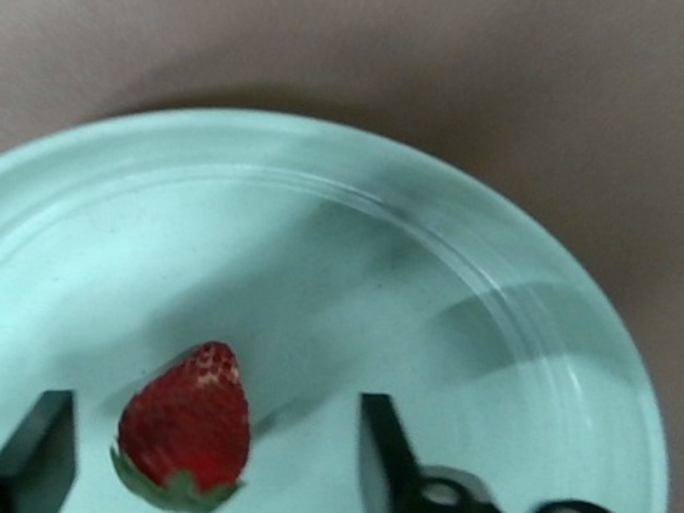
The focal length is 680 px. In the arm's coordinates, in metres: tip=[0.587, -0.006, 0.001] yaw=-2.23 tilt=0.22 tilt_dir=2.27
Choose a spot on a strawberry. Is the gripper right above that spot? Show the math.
Strawberry: at (180, 454)
Spot straight below the gripper: (216, 422)
Gap right in the picture: about -0.006 m
Gap up in the picture: about 0.007 m, after correcting for the viewing angle (in raw pixels, the point is below the landing spot)
Picture right, in the arm's axes = (cos(yaw), sin(yaw)) = (cos(-2.23), sin(-2.23)) = (-0.612, -0.790)
Picture up, in the arm's axes = (-sin(yaw), cos(yaw)) = (0.790, -0.612)
Move = gap right * picture right + gap up * picture up = -0.006 * (-0.612, -0.790) + 0.007 * (0.790, -0.612) = (0.009, 0.000) m
New position = tip + move = (0.587, -0.006) + (0.009, 0.000) = (0.596, -0.006) m
Length of the move = sqrt(0.009^2 + 0.000^2) = 0.009 m
Lined up (within 0.02 m)? 0.009 < 0.02, so yes
